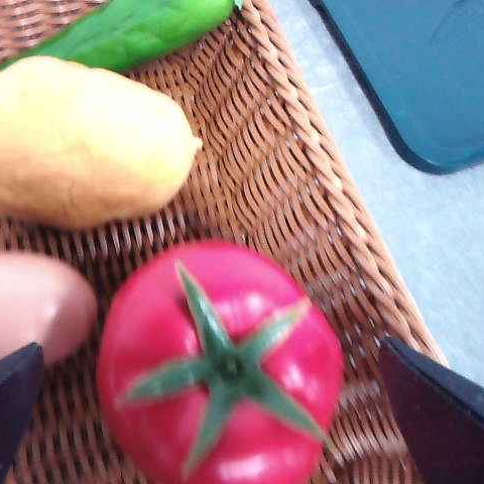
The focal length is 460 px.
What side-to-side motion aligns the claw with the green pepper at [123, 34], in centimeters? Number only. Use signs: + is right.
-4.1
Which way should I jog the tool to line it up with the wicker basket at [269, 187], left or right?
right
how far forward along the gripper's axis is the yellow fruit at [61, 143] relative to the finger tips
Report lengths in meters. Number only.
0.061
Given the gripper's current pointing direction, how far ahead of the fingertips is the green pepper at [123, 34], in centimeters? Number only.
11.7
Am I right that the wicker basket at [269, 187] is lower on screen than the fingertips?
no
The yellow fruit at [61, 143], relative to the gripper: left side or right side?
left
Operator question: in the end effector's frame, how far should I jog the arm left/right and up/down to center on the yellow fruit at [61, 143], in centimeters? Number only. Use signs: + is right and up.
[-5.5, 4.7]
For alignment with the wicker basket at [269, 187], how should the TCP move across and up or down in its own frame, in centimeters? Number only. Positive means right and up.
[2.4, 2.4]
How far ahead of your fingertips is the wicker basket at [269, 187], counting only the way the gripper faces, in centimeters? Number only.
9.0
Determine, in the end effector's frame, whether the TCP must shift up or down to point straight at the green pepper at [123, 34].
up
